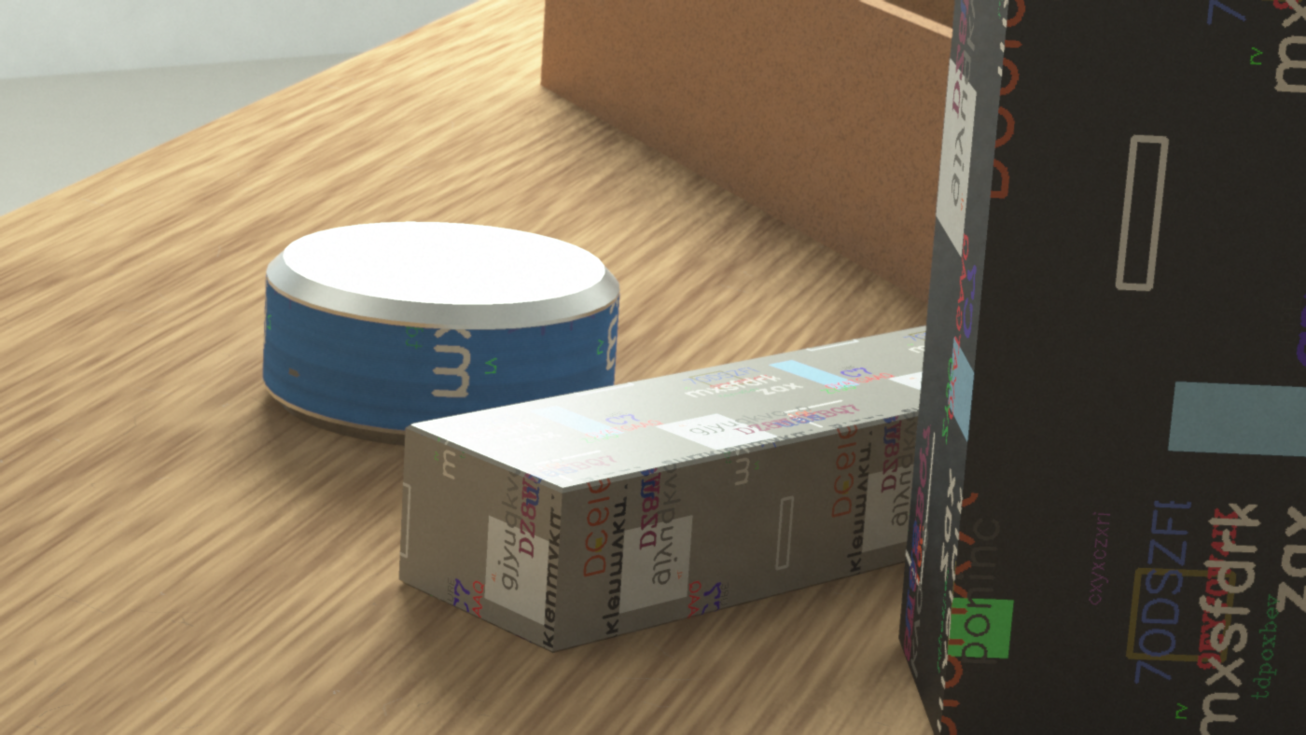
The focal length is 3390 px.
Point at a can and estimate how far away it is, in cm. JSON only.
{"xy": [432, 325], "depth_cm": 77.6}
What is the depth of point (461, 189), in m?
1.043
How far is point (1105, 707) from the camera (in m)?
0.629
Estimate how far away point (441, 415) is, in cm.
78.2
